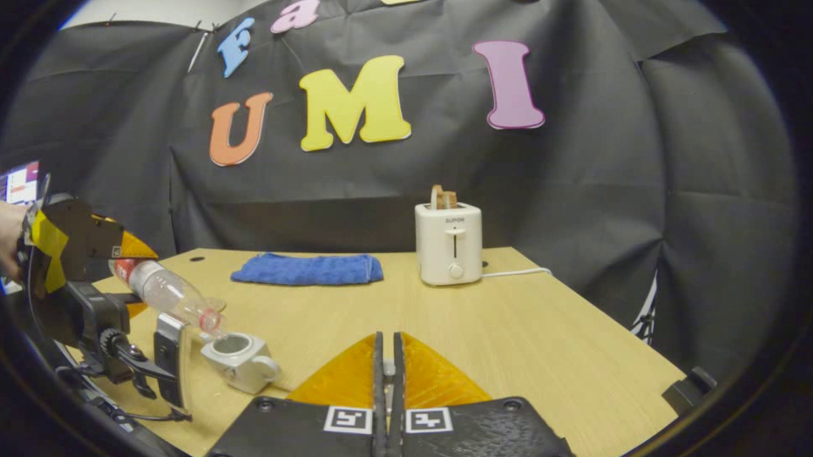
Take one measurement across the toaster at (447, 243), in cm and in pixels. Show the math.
Physical size: about 12.5 cm
Edge pixels: (416, 244), (481, 242)
Size in pixels = sqrt((481 - 416)^2 + (244 - 242)^2) = 65 px
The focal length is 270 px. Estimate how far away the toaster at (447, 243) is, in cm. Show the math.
Depth = focal length * physical size / size in pixels = 270 * 12.5 / 65 = 51.9 cm
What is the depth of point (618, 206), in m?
0.526
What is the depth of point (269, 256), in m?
0.691
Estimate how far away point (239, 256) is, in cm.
77.3
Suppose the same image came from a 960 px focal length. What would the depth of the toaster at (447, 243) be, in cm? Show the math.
Depth = focal length * physical size / size in pixels = 960 * 12.5 / 65 = 184.6 cm
